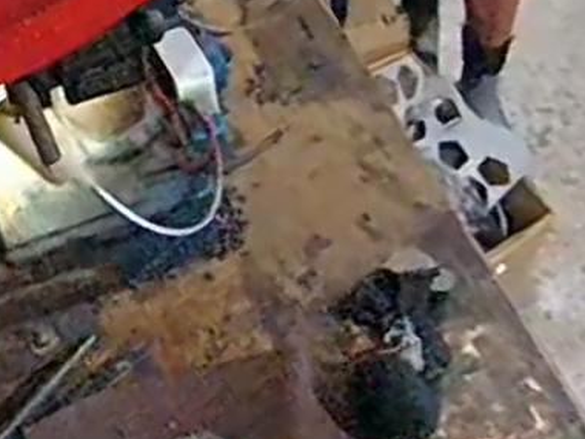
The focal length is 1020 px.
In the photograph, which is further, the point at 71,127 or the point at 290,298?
the point at 290,298

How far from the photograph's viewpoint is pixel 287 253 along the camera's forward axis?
29.29 inches

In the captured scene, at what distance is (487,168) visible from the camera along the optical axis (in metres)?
1.492

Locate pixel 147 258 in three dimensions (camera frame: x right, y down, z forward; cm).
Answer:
(-10.5, 2.8, 73.4)

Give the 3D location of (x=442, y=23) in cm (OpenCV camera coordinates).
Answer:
(24.3, -31.8, 164.9)

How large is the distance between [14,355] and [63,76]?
262mm

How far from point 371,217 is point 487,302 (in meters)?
0.102

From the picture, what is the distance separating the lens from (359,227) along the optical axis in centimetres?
76.2

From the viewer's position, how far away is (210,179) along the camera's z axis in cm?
67.8

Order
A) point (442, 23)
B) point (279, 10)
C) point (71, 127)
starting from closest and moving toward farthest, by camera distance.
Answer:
point (71, 127)
point (279, 10)
point (442, 23)

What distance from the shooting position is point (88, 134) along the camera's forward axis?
65.8 centimetres

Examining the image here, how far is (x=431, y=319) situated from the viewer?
2.400 ft

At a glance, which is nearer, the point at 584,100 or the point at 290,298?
the point at 290,298

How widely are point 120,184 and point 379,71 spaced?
0.918m

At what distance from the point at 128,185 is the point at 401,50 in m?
0.930

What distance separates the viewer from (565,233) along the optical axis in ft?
5.426

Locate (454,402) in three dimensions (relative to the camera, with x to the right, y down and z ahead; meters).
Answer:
(0.108, 0.122, 0.703)

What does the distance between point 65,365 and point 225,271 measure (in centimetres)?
13.0

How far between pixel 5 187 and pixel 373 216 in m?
0.274

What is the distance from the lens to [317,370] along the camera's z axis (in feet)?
2.302

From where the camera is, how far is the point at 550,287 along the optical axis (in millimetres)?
1626

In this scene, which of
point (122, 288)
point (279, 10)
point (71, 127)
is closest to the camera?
point (71, 127)

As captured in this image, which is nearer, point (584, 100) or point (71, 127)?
point (71, 127)
